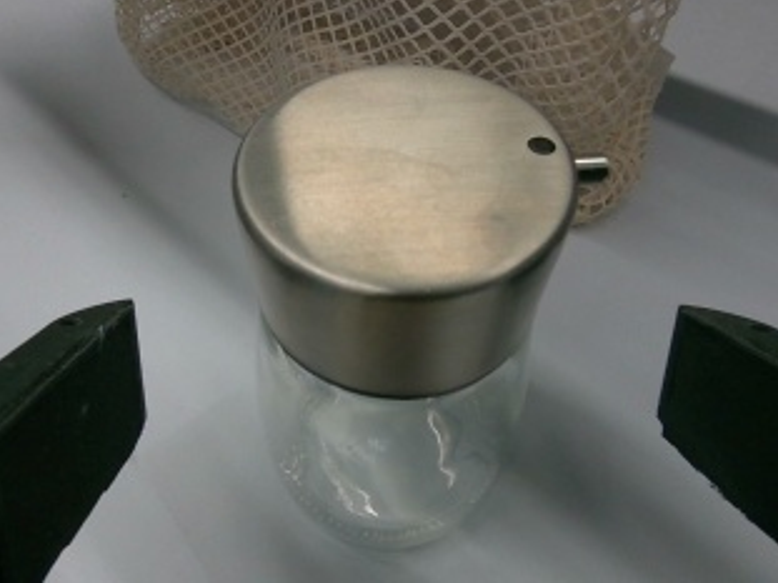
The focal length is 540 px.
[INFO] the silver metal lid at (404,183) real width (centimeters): 4.2
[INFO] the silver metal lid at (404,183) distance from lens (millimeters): 76
